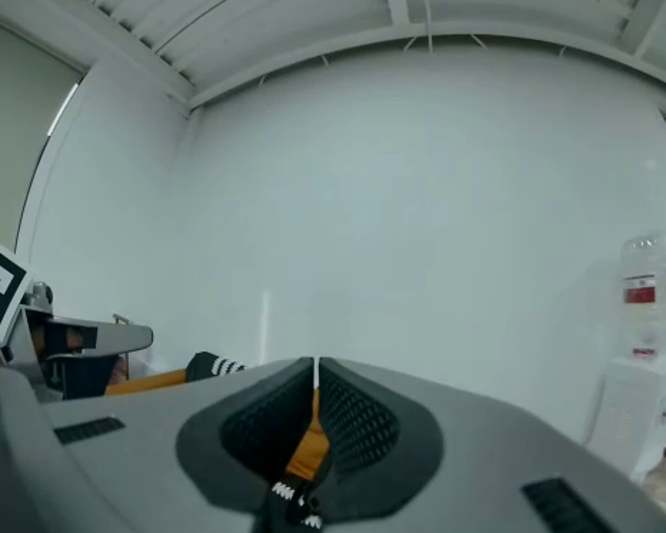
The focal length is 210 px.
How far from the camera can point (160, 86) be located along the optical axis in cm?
107.3

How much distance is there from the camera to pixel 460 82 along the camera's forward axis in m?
0.915

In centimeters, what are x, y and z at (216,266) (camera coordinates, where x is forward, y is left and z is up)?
(122.0, 71.4, -0.9)

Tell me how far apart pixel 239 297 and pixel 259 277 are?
0.174m

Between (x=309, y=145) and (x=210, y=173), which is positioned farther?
(x=210, y=173)

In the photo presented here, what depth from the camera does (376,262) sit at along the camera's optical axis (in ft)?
3.174

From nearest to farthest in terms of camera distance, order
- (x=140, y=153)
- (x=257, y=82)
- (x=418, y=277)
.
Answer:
(x=418, y=277), (x=140, y=153), (x=257, y=82)

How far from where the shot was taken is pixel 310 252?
1061mm

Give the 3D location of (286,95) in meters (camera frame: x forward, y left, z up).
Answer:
(1.240, 0.312, 1.216)

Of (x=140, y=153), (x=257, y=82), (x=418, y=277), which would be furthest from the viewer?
(x=257, y=82)

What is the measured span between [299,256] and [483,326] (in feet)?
2.932

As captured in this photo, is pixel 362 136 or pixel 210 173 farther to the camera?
pixel 210 173

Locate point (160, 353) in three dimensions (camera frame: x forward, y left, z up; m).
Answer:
(1.301, 1.277, -0.691)

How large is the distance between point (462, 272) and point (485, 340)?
0.997 ft

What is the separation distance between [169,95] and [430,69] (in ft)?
6.583

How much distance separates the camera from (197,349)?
3.913 feet

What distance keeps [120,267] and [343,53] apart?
2.220m

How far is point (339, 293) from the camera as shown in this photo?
999 mm

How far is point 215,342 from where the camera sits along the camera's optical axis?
1.157m

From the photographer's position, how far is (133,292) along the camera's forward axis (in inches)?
46.90

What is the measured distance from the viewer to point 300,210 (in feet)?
3.614

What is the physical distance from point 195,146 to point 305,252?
4.768 feet
